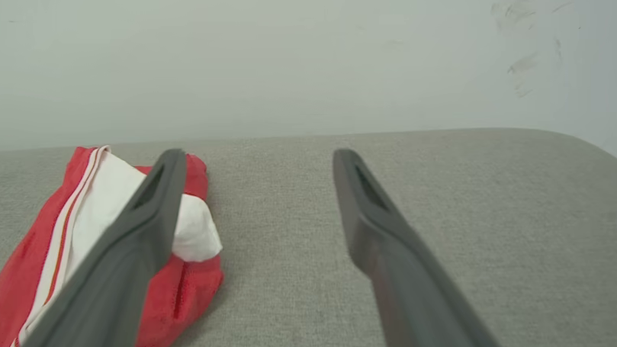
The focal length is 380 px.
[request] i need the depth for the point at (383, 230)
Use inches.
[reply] Roughly 3.2 inches.
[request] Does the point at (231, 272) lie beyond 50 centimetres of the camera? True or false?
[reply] False.
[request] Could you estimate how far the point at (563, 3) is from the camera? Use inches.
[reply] Roughly 23.0 inches.
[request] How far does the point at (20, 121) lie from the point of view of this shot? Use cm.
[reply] Roughly 66.3 centimetres.
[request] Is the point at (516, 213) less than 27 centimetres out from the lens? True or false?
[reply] False.
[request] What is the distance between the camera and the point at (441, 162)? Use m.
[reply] Roughly 0.413 metres.
